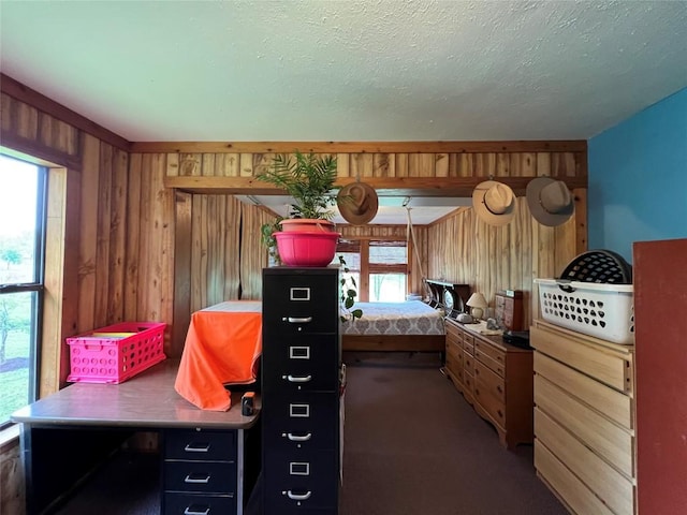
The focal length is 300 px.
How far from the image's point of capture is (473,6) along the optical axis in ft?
3.51

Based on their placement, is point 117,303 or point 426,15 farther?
point 117,303

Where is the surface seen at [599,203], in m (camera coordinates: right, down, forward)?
(1.87, -0.40, 2.17)

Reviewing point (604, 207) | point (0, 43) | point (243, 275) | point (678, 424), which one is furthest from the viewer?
point (243, 275)

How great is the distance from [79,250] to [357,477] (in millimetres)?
2428

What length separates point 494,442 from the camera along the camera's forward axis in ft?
8.19

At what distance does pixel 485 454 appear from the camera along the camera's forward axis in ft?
7.68

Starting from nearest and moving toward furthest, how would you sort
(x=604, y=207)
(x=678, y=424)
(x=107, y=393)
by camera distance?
(x=678, y=424)
(x=107, y=393)
(x=604, y=207)

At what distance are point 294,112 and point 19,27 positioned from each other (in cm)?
119

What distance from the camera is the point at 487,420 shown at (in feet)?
8.95

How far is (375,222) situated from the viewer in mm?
7277

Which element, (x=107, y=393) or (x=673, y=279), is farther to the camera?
(x=107, y=393)

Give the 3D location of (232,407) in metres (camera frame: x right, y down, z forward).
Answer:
(-0.60, 0.81, 1.60)

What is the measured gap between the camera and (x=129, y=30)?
1200mm

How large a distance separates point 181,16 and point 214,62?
262 mm

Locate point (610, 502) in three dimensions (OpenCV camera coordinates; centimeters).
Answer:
(129, 119, 144)

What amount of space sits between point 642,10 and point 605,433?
1825mm

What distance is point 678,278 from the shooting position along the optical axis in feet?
3.48

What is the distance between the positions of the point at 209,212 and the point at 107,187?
0.90 metres

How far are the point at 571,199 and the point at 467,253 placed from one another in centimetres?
276

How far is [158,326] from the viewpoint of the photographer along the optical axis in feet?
7.38

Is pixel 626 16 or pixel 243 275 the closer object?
pixel 626 16

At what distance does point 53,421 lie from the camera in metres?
1.46
